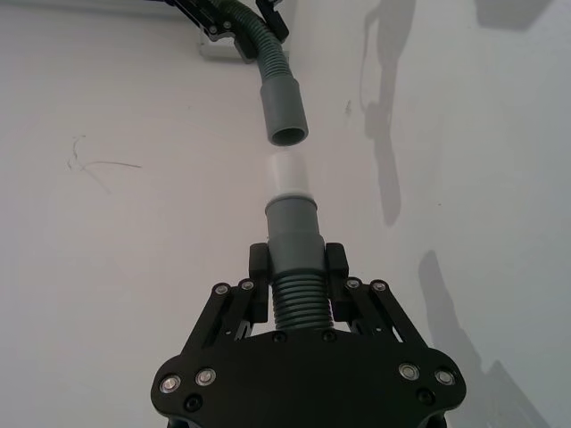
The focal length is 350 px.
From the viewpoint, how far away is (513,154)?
0.426 feet

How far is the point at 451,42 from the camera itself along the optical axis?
0.599ft

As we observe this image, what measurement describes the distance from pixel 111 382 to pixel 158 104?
18.52 inches

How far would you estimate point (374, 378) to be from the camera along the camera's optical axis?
0.092m

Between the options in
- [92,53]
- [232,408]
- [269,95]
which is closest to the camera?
[232,408]

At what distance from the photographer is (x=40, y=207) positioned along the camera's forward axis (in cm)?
58.3

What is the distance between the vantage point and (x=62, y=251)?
0.554m

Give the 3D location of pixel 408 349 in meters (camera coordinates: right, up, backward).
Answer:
(0.036, -0.040, -0.103)

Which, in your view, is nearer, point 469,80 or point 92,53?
point 469,80

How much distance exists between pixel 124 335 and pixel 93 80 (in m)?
0.482

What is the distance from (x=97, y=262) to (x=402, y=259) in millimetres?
505

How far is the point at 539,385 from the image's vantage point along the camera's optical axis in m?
0.106

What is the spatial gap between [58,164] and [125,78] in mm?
204

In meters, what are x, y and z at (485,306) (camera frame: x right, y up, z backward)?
(0.076, -0.034, -0.131)

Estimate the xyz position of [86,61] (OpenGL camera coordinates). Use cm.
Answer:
(-38.3, 29.7, -67.3)

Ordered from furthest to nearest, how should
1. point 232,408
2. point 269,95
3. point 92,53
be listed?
point 92,53, point 269,95, point 232,408

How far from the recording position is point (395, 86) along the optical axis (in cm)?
24.2

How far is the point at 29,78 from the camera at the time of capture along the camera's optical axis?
2.161ft

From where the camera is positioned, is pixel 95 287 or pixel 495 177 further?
pixel 95 287

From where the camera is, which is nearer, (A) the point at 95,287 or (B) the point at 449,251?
(B) the point at 449,251

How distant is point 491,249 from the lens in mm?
133

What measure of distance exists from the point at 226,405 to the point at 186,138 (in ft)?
1.976

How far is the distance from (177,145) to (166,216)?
0.134 meters
